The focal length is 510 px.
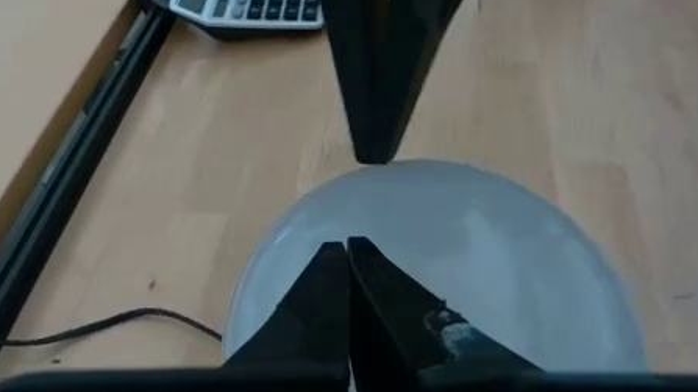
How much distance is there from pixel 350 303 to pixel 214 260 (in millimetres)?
264

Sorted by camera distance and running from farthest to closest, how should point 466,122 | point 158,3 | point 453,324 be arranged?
point 158,3 > point 466,122 > point 453,324

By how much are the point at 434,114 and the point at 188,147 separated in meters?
0.190

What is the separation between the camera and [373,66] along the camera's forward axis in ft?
0.408

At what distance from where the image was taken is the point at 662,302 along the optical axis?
288mm

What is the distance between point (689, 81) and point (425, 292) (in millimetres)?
379

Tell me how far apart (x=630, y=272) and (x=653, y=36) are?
0.678 ft

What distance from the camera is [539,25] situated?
0.422 metres

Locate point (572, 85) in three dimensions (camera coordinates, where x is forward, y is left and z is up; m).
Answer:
(0.382, -0.162, 0.081)

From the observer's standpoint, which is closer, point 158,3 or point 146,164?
point 146,164

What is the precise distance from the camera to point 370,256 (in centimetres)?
9.8

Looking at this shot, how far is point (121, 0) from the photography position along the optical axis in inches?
20.26

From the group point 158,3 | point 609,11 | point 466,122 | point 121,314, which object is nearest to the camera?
point 121,314

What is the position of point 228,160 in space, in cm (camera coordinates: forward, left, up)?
(37.6, 9.1, 2.7)

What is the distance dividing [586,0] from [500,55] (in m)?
0.097

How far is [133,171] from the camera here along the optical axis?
379mm

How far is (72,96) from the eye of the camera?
0.442m

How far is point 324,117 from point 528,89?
15.2 centimetres

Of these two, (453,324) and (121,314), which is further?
(121,314)

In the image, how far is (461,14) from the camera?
0.440 meters

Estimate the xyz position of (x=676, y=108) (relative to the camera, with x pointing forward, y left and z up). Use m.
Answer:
(0.360, -0.221, 0.060)

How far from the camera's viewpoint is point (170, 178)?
0.370 meters
